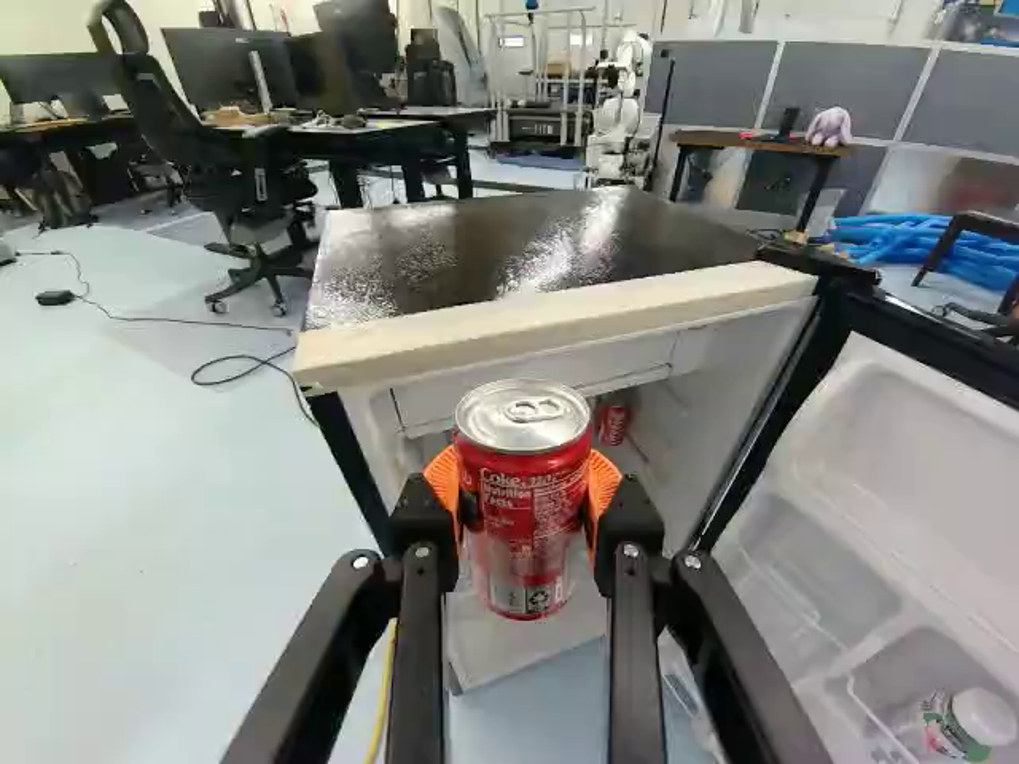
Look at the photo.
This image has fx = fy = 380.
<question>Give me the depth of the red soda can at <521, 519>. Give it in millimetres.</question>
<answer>Approximately 153 mm</answer>
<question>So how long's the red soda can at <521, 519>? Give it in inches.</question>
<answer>Approximately 4.5 in</answer>
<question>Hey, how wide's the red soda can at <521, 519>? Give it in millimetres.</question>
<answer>Approximately 44 mm</answer>
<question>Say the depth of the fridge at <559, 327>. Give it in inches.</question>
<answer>Approximately 10.9 in</answer>
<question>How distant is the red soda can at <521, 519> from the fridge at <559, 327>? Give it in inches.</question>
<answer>Approximately 6.4 in</answer>
